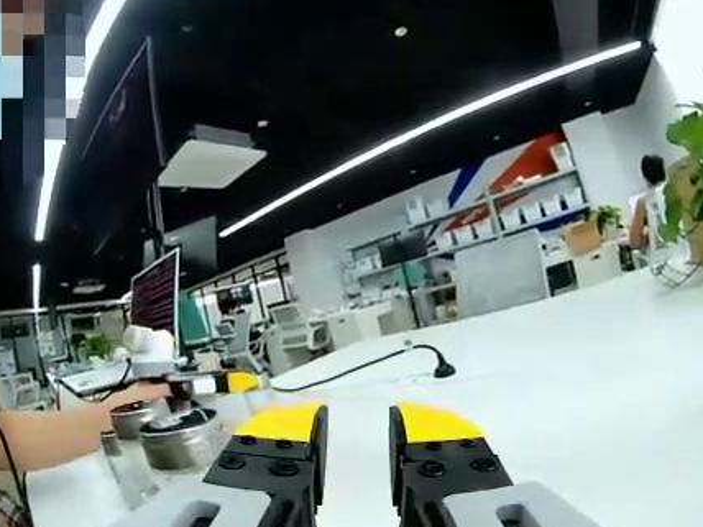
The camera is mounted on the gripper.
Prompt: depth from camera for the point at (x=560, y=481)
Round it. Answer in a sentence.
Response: The estimated depth of the point at (x=560, y=481) from the camera is 18 centimeters.

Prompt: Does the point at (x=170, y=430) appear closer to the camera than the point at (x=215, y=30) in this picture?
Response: yes

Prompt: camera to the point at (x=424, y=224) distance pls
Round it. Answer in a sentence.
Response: In camera coordinates, the point at (x=424, y=224) has a depth of 543 centimeters.

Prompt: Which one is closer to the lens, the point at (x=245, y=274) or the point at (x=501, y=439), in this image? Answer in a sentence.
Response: Of the point at (x=245, y=274) and the point at (x=501, y=439), the camera is closer to the point at (x=501, y=439).

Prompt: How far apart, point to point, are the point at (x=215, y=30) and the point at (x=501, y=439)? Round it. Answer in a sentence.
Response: The 3D distance between the point at (x=215, y=30) and the point at (x=501, y=439) comes to 283 centimeters.

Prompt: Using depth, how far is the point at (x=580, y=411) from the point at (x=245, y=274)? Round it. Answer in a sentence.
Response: The segment joining the point at (x=580, y=411) and the point at (x=245, y=274) has a length of 568 centimeters.

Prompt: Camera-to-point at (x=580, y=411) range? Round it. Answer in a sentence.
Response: The z-distance from the camera to the point at (x=580, y=411) is 26 centimeters.

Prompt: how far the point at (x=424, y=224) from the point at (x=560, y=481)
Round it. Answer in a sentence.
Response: The Euclidean distance from the point at (x=424, y=224) to the point at (x=560, y=481) measures 541 centimeters.

